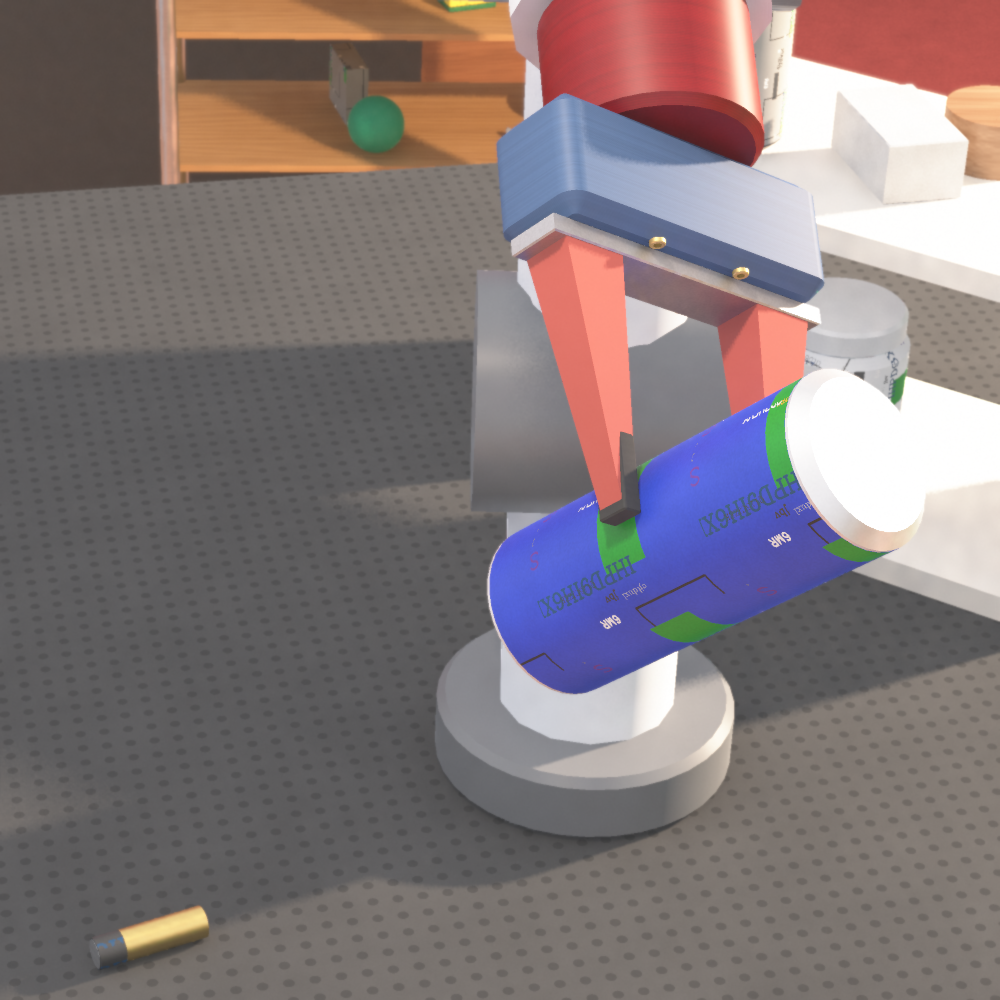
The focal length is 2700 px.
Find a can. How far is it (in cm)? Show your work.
Pixel: (711, 534)
Opposite edges: (661, 454), (750, 617)
Size in the image = √((750 − 661)² + (617 − 454)²) = 186 px
True size ≈ 5.2 cm
Depth = focal length × true size / size in the image = 2700 × 5.2 / 186 = 75.5 cm
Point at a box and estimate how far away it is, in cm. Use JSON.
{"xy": [899, 144], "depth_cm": 137.0}
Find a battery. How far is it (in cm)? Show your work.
Pixel: (149, 937)
Opposite edges: (91, 955), (207, 920)
Size in the image = √((207 − 91)² + (955 − 920)²) = 121 px
True size ≈ 5.2 cm
Depth = focal length × true size / size in the image = 2700 × 5.2 / 121 = 116.0 cm
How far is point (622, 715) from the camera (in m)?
1.245
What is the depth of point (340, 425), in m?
1.560
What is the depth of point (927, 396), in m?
1.585
